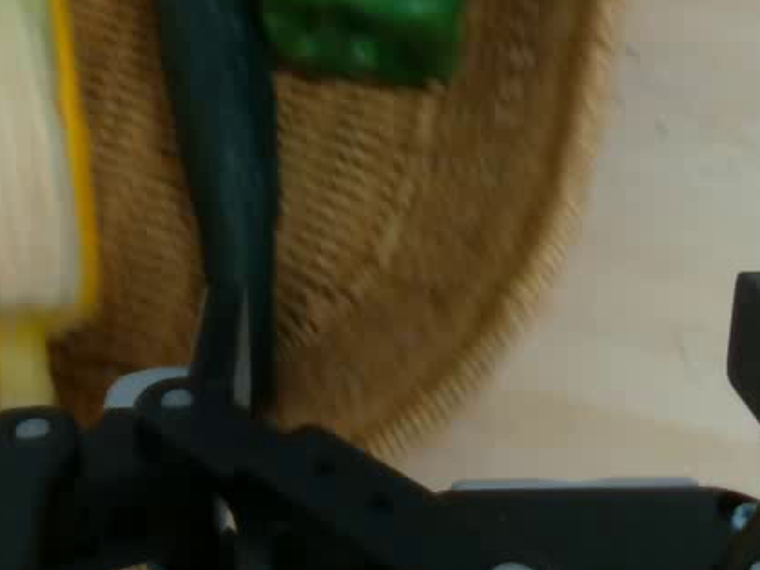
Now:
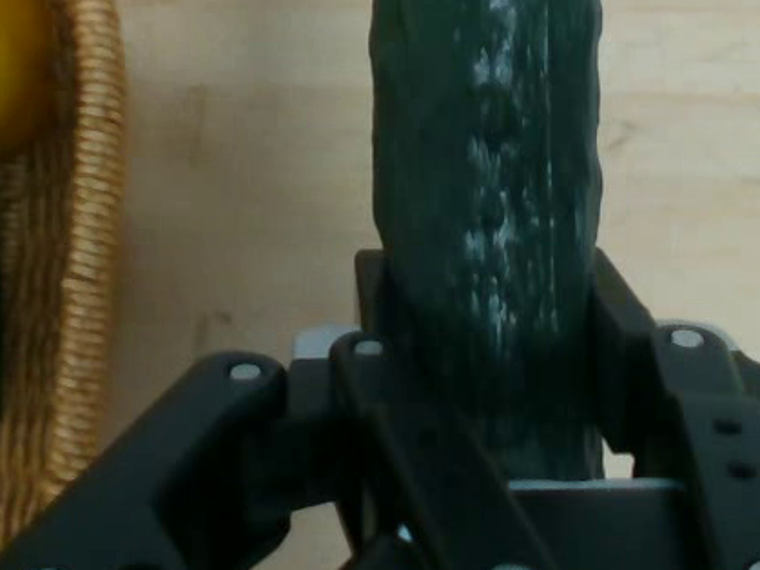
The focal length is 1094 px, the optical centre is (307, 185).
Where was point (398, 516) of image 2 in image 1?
on the gripper
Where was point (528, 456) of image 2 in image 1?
out of view
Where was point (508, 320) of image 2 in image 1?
out of view
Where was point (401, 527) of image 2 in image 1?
on the gripper
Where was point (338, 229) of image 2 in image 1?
out of view
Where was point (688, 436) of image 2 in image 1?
on the gripper
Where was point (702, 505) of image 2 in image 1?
on the gripper
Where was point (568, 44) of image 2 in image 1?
out of view
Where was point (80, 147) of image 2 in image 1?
out of view
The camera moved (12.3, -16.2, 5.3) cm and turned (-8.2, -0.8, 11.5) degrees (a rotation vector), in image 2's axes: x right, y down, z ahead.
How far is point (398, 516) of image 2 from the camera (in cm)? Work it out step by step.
Same point in image 1: it moves with the camera, so can't triangulate
Estimated depth ≈ 11.2 cm
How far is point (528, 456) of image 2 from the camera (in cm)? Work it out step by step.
Same point in image 1: out of view, so can't triangulate
Estimated depth ≈ 16.3 cm
